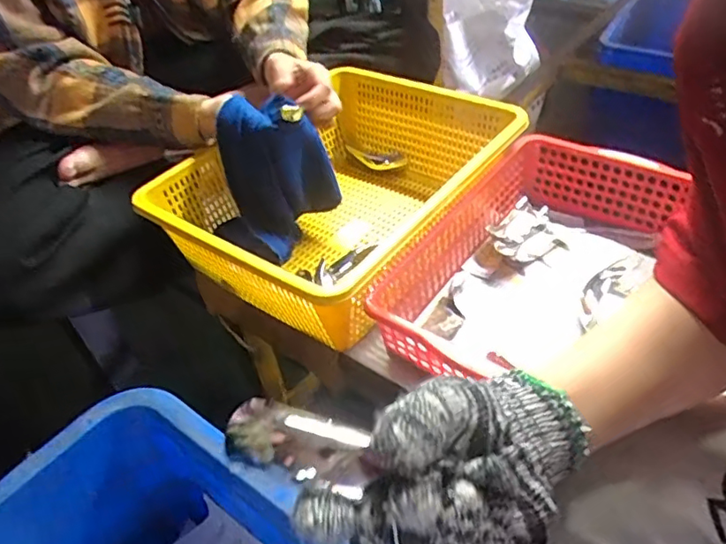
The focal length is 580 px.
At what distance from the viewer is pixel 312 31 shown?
0.85m

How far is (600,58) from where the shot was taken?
137.3 centimetres

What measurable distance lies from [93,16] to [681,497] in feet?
2.53

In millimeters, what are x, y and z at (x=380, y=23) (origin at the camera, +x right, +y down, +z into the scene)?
(24, -344, 800)

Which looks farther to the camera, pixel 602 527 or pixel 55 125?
pixel 55 125

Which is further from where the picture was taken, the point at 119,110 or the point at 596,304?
the point at 119,110

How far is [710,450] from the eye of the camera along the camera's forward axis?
0.34 m

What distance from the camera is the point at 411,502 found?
0.768 feet

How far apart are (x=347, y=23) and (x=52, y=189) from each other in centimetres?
46.8

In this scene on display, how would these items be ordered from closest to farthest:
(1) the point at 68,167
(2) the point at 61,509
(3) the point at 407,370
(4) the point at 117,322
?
(2) the point at 61,509, (3) the point at 407,370, (1) the point at 68,167, (4) the point at 117,322

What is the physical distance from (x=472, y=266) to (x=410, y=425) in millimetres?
468

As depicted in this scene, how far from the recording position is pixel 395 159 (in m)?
0.83

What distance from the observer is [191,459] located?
19.12 inches

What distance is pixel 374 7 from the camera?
8.169 ft

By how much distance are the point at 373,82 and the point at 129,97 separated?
1.070 feet

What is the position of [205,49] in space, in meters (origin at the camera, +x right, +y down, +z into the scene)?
(-0.271, -0.383, 0.995)

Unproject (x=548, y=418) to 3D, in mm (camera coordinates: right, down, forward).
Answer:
(98, 77, 306)

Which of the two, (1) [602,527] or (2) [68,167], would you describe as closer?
(1) [602,527]

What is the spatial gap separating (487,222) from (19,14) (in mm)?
592

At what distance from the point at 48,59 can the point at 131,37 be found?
14.1 cm

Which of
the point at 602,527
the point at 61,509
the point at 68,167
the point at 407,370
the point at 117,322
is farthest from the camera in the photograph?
the point at 117,322

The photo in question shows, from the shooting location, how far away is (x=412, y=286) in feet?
2.00

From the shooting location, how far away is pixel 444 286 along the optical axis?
66.3 cm
